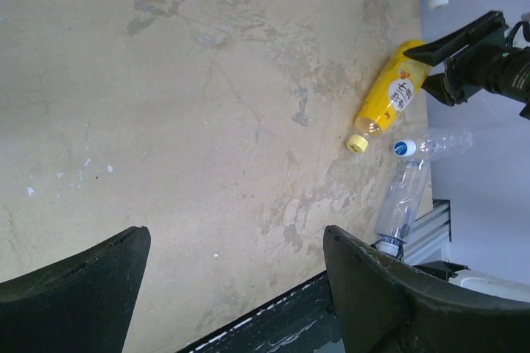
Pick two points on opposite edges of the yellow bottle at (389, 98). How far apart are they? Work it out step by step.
Real size ≈ 6.4 cm
Endpoints: (372, 85), (403, 108)
Size in the image = √((403 - 372)² + (108 - 85)²) = 39 px
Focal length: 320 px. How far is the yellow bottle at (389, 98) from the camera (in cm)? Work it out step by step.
Distance from the camera = focal length · real size / size in the image = 320 · 6.4 / 39 = 52.5 cm
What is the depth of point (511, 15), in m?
0.544
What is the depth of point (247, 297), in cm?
43.2
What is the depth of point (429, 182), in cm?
68.0
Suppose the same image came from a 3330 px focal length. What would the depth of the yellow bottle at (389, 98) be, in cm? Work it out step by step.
Distance from the camera = focal length · real size / size in the image = 3330 · 6.4 / 39 = 546.5 cm
